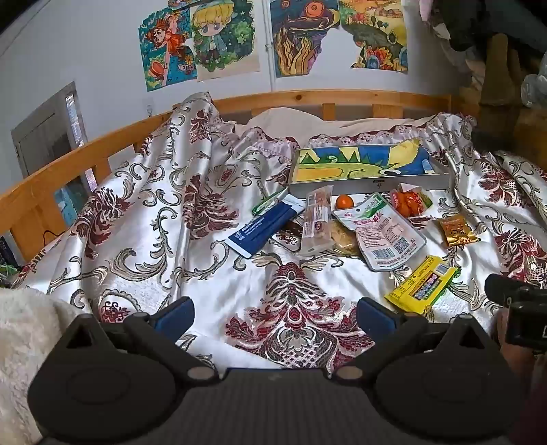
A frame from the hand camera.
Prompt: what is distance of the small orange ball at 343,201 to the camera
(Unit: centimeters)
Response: roughly 44.1 cm

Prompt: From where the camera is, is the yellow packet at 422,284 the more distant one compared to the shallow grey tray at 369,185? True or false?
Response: false

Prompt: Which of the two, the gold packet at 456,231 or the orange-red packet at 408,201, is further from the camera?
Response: the orange-red packet

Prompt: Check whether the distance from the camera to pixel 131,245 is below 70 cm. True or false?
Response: true

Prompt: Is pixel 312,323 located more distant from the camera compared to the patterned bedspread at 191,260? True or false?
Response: false

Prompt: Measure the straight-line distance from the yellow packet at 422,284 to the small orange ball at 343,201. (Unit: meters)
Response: roughly 0.214 m

